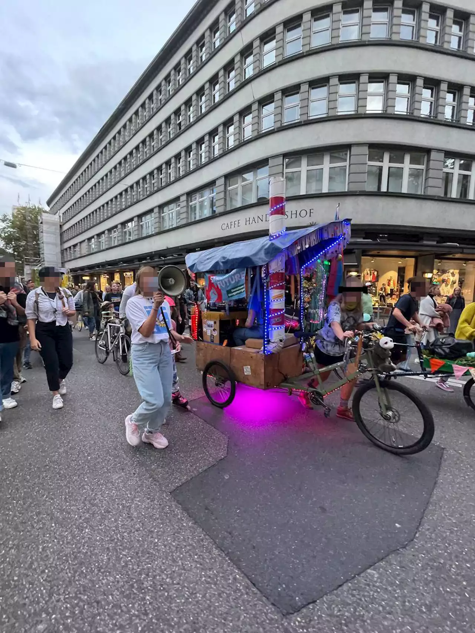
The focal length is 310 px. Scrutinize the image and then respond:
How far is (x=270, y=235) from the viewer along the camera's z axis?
4.71 meters

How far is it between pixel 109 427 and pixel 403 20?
19607 mm

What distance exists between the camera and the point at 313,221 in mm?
14484

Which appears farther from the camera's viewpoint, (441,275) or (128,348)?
(441,275)

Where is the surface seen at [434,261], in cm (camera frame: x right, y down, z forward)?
(975, -274, 1525)

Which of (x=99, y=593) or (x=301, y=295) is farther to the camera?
(x=301, y=295)

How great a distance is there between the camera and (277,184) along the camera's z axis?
471 centimetres

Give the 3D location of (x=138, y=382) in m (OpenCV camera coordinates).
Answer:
(-1.04, 0.69, 3.22)

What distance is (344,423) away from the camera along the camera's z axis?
404 cm

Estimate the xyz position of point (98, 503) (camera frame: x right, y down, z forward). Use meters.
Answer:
(-1.15, 1.55, 2.56)

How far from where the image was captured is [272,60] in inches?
611

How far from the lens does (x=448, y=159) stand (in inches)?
576

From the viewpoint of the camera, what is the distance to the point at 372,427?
3637mm

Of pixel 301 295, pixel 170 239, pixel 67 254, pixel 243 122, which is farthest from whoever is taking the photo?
pixel 67 254

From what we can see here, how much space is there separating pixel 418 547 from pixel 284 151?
15965mm

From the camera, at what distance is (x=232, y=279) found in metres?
4.76

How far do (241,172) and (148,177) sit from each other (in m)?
12.8

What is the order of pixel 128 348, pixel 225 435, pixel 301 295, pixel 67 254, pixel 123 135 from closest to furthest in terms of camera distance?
pixel 225 435
pixel 301 295
pixel 128 348
pixel 123 135
pixel 67 254

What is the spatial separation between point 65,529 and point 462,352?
16.0ft

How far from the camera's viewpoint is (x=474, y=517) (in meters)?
2.40

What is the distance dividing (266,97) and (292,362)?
16067mm

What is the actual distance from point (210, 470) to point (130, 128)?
1374 inches

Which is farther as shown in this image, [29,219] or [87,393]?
[29,219]
